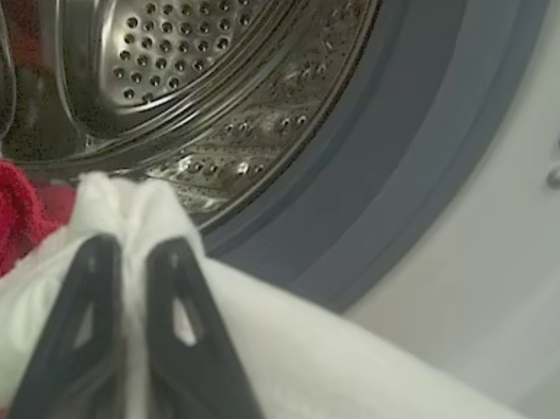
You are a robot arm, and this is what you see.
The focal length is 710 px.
I want to know how far point x=181, y=29 is from the camera.
A: 0.310 meters
B: 0.500 meters
B

i need the depth for point x=113, y=18
A: 0.489 meters
B: 1.328 meters
C: 2.189 meters
D: 0.806 meters
A

At what distance from the camera does point x=295, y=204 appear?
A: 0.061 meters
B: 0.279 meters
C: 0.131 meters
D: 0.029 meters
B

please estimate depth for point x=468, y=302
A: 0.290 meters
B: 0.504 meters
A

0.1 meters: is point x=472, y=221 farther than that from the camera?
A: No
B: Yes
B

what is distance of point x=96, y=91 to the camera
A: 1.109 meters
B: 0.513 meters
B

